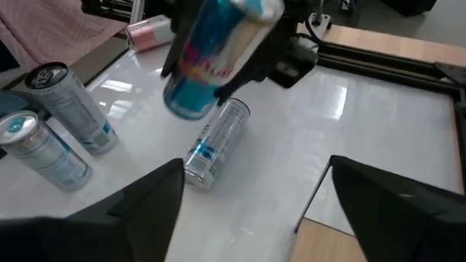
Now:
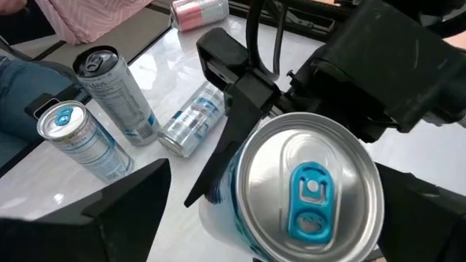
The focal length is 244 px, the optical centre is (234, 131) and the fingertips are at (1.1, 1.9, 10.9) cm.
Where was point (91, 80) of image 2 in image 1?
[42, 91]
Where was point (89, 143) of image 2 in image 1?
[41, 148]
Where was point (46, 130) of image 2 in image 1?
out of view
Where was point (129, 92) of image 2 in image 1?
[81, 101]
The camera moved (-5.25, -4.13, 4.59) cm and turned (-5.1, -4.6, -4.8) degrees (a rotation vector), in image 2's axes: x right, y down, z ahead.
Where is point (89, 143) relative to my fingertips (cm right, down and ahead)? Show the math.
Match in image 1: (41, 148)
Lens distortion: small
Corrected for the turn = (41, 148) rotated by (5.1, 4.6, 4.8) degrees = (71, 111)
Disparity in y = 111 − 143 = -32 px
Pixels from centre = 111 − 131 = -20 px
Depth = (focal length × move down − pixels from centre × move ahead) ÷ disparity = (244 × (-4.13) − (-20) × 4.59) ÷ (-32) = (-1007.72 − (-91.8)) ÷ (-32) = -915.92 ÷ (-32) = 28.6 cm
Right of the camera = (x − centre x) × depth ÷ focal length = (89 − 234) × 28.6 ÷ 244 = -17.0 cm
Down from the camera = (y − centre y) × depth ÷ focal length = (143 − 131) × 28.6 ÷ 244 = 1.4 cm
From the fingertips = (right, down, depth) − fingertips = (-17.0, 1.4, 28.6) − (1.1, 1.9, 10.9) = (-18.1, -0.5, 17.7) cm
Would the fingertips close on that exact spot? no
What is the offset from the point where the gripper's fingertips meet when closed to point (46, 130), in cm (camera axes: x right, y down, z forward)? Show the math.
Match in image 1: out of view, so can't triangulate
Estimated depth ≈ 26.0 cm
Right of the camera ≈ -20.3 cm
Down from the camera ≈ -0.1 cm
From the fingertips = (right, down, depth) − fingertips = (-20.3, -0.1, 26.0) − (1.1, 1.9, 10.9) = (-21.4, -2.0, 15.1) cm
Would the fingertips close on that exact spot? no
